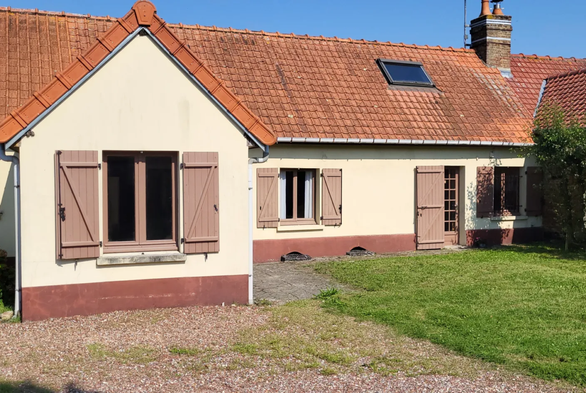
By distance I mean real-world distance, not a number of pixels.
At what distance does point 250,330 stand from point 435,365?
2.41 metres

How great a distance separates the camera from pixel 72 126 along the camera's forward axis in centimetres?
793

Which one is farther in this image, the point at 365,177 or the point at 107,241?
the point at 365,177

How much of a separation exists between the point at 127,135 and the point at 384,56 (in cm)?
1006

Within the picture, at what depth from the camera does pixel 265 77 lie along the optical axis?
1429 cm

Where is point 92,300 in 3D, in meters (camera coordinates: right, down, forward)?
(-2.73, 1.41, 8.05)

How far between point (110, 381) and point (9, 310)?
3397 mm

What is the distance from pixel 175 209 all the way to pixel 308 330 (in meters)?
2.66

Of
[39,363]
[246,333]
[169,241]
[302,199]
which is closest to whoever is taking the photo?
[39,363]

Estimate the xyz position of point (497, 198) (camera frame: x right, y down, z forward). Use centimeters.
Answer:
(534, 5, 1548)

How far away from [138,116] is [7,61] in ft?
19.2

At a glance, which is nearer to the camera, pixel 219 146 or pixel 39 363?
pixel 39 363

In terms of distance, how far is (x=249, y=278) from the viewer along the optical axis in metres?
8.74

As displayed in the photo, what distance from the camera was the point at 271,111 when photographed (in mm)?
13352

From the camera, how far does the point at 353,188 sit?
13742 mm

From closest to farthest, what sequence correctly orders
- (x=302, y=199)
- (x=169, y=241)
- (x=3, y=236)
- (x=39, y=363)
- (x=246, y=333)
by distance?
(x=39, y=363) < (x=246, y=333) < (x=169, y=241) < (x=3, y=236) < (x=302, y=199)

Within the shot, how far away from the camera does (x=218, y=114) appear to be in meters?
8.51

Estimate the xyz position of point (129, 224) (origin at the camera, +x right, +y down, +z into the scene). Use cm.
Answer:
(-231, 39, 836)

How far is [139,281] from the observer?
8.26 m

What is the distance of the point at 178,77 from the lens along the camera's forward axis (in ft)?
27.3

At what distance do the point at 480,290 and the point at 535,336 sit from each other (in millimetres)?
2710

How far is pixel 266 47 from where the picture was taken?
15320mm

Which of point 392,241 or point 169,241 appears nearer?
point 169,241
